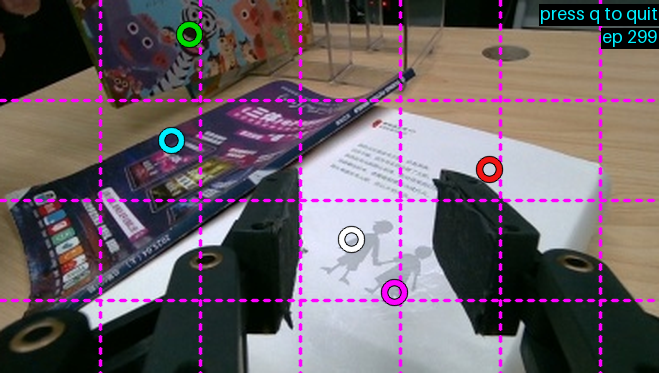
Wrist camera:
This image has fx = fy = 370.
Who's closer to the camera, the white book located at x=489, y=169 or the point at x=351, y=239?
The point at x=351, y=239

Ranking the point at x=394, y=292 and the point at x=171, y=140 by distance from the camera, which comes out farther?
The point at x=171, y=140

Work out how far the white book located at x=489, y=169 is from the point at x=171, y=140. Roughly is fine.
0.26 m

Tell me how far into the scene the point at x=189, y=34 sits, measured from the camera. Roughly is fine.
0.37 m

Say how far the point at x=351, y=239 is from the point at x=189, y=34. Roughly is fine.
0.31 m

